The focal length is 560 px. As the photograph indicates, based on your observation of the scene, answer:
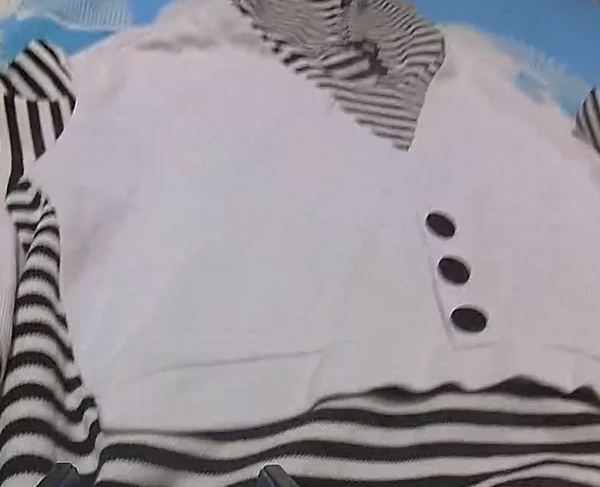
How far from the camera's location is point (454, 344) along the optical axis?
0.268 meters

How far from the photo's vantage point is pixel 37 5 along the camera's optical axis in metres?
0.546

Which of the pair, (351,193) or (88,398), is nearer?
(88,398)

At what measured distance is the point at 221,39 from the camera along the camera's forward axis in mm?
486

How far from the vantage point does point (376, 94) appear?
0.472 meters

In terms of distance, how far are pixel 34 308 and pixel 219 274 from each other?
3.79 inches

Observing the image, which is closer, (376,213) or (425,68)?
(376,213)

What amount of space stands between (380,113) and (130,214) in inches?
9.31

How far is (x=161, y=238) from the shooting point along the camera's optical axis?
0.291 metres

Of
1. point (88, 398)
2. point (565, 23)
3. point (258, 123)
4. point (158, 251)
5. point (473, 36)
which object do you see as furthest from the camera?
point (565, 23)

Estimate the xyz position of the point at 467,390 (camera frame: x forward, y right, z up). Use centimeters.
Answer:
(24.8, 8.1, -6.5)

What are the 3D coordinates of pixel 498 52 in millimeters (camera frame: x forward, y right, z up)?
(667, 268, 254)

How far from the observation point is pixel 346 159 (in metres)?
0.386

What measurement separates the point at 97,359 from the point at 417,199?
0.235 m

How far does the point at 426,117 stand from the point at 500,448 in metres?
0.302

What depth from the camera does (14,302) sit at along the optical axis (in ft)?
0.696

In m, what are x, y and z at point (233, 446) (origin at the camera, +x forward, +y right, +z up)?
(0.210, -0.025, -0.081)

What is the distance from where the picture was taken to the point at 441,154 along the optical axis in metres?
0.420

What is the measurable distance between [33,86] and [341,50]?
276 millimetres

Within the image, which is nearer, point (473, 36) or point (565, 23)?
point (473, 36)

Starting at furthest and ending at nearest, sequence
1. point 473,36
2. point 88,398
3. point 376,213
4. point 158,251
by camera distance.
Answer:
point 473,36, point 376,213, point 158,251, point 88,398

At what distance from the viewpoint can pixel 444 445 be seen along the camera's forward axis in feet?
0.751

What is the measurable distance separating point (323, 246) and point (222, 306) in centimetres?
7.5
